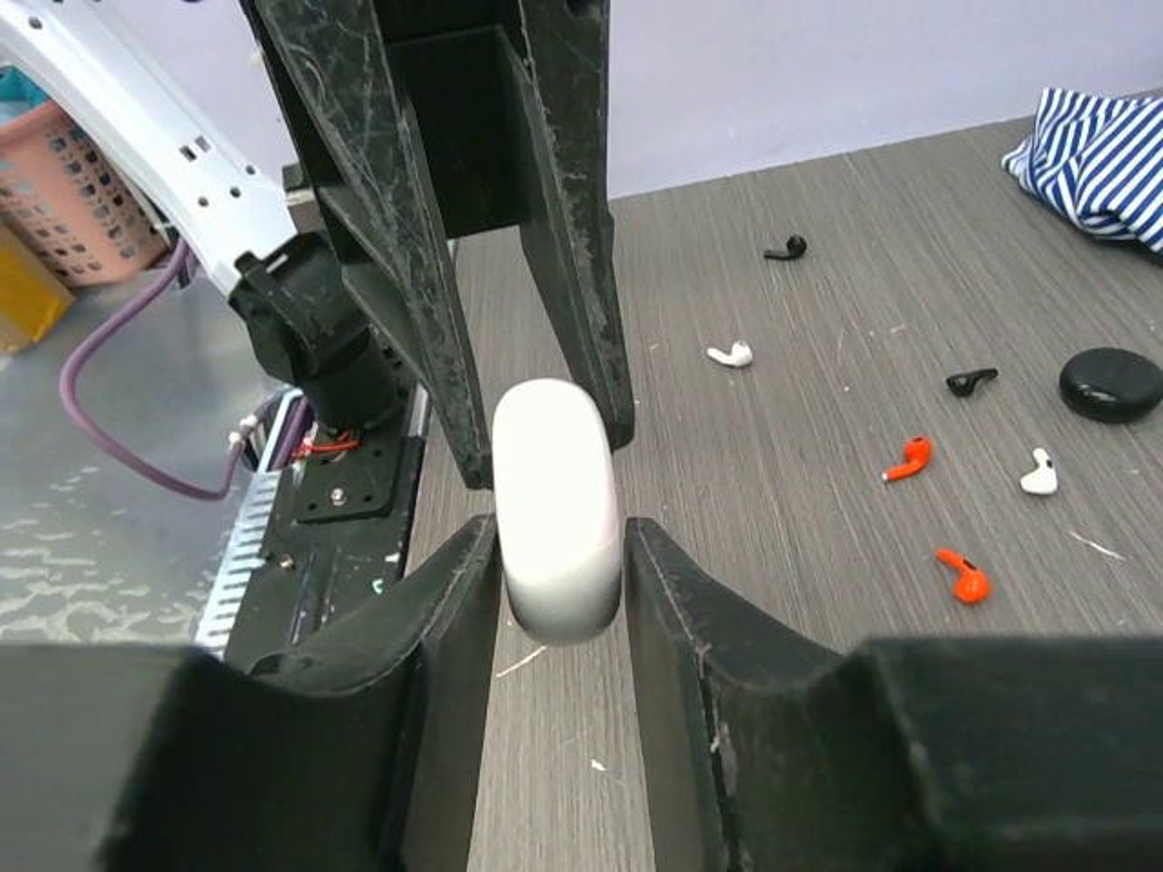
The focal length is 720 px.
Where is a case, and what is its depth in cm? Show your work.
Position in the image: (560, 491)
Endpoints: (538, 380), (577, 643)
Size in pixels = √((577 - 538)² + (643 - 380)²) = 266 px
Real size ≈ 4.6 cm
Depth = focal length · real size / size in pixels = 720 · 4.6 / 266 = 12.5 cm
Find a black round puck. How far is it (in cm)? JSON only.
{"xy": [1111, 384], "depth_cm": 39.2}
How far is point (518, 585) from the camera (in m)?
0.12
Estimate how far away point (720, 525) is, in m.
0.41
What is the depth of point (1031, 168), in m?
0.53
